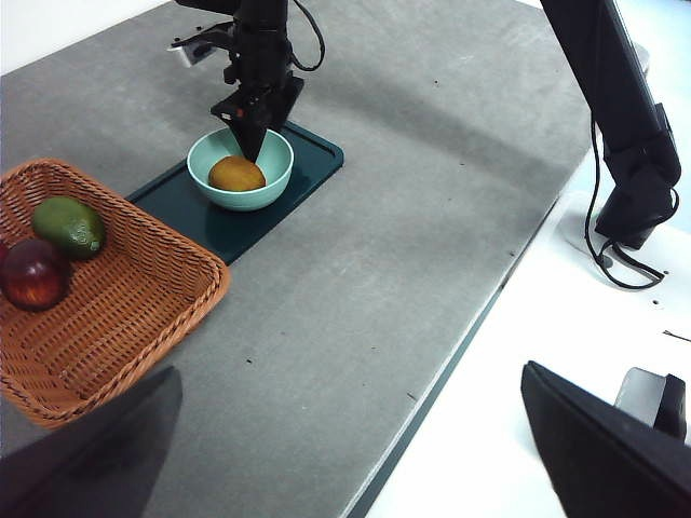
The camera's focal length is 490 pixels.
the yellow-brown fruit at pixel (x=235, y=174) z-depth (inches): 22
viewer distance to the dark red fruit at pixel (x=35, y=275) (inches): 18
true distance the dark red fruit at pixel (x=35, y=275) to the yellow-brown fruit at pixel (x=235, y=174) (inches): 9
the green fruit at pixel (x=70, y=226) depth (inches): 19
